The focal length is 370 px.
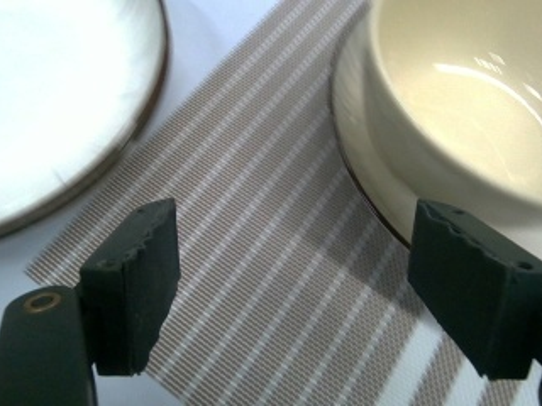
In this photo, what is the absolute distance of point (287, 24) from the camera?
0.706ft

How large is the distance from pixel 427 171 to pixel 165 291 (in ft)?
0.292

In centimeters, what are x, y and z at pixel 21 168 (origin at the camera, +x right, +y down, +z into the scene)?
(-11.1, -1.5, 15.9)

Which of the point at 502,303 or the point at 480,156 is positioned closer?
the point at 502,303

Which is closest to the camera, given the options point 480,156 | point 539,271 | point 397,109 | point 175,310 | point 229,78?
point 539,271

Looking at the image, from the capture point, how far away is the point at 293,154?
18.5cm

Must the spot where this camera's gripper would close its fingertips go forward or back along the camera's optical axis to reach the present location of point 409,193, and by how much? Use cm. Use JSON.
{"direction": "forward", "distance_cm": 3.1}

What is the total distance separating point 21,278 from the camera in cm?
15.5

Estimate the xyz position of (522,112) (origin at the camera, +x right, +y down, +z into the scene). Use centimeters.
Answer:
(12.1, -4.4, 17.9)

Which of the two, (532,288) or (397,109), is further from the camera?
(397,109)

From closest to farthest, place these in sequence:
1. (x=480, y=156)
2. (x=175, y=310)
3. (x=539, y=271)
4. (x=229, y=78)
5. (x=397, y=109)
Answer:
(x=539, y=271)
(x=397, y=109)
(x=175, y=310)
(x=480, y=156)
(x=229, y=78)

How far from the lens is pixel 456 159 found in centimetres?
10.4

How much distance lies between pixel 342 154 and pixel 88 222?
117mm

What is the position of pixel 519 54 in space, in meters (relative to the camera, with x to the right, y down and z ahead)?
(0.115, -0.069, 0.173)

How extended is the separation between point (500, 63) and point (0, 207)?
0.764 ft

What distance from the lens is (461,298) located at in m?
0.080

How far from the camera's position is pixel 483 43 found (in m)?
0.174

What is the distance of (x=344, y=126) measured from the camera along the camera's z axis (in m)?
0.151

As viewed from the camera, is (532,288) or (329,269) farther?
(329,269)

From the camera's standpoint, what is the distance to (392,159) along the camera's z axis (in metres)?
0.137

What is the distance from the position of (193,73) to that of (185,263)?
0.104m

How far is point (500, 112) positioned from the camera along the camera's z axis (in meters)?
0.183

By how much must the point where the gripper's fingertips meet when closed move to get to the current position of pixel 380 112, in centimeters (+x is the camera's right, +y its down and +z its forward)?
(3.0, -3.6, 1.1)

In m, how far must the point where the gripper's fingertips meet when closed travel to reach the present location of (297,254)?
0.057

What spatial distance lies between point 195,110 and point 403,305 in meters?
0.137

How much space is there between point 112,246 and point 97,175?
0.235 feet

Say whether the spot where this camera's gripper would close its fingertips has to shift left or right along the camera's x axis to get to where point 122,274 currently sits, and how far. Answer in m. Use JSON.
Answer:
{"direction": "left", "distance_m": 0.033}
